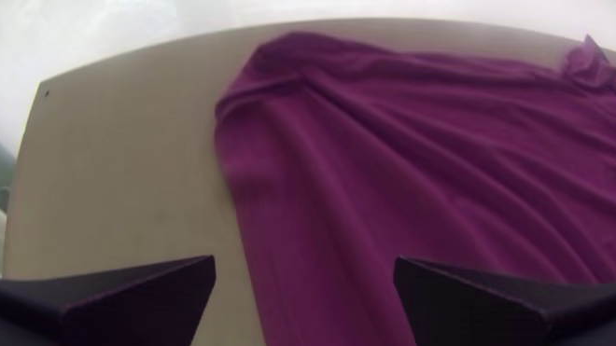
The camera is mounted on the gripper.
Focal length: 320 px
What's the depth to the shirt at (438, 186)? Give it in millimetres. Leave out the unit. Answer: 235
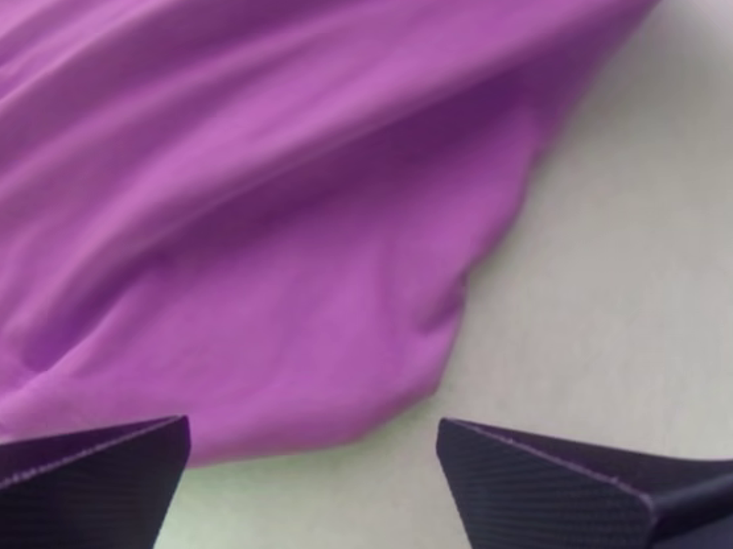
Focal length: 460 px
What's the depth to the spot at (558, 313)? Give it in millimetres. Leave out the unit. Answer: 159
